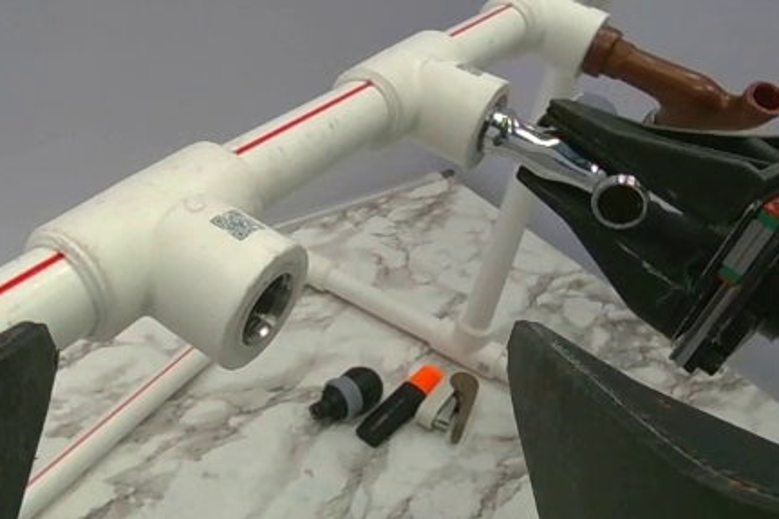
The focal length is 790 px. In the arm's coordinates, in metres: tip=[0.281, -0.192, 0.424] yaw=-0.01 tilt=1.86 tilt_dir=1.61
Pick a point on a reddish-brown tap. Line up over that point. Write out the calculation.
Reddish-brown tap: pixel (694, 100)
Where the gripper would land: below the image
Gap right in the image ≈ 0.206 m
Gap up in the image ≈ 0.253 m
Image right, in the arm's axes = (cos(yaw), sin(yaw)) = (cos(-0.01), sin(-0.01)) = (1.000, -0.010)
Image up, in the arm's axes = (-sin(yaw), cos(yaw)) = (0.010, 1.000)
Move = gap right * image right + gap up * image up = 0.206 * (1.000, -0.010) + 0.253 * (0.010, 1.000) = (0.209, 0.251) m
Goal = tip + move = (0.281, -0.192) + (0.209, 0.251) = (0.490, 0.059) m
Length of the move = sqrt(0.209^2 + 0.251^2) = 0.327 m
Lined up before moving (within 0.02 m)? 0.327 >= 0.02, so no
